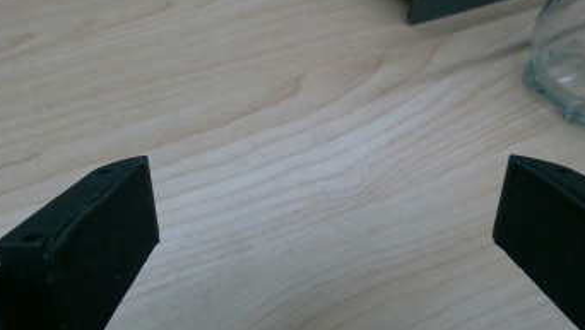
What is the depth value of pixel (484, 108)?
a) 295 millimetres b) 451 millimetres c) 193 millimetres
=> c) 193 millimetres
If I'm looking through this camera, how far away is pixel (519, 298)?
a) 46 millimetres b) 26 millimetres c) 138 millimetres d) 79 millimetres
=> c) 138 millimetres
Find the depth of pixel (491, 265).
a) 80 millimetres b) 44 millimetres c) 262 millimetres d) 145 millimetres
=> d) 145 millimetres
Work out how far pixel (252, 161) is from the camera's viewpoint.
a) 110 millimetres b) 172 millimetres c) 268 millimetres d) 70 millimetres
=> b) 172 millimetres
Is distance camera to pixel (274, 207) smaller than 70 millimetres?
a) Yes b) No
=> b) No
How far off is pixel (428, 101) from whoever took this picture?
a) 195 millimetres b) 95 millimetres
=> a) 195 millimetres
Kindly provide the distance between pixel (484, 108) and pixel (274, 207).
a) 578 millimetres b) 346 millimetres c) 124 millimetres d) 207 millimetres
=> c) 124 millimetres
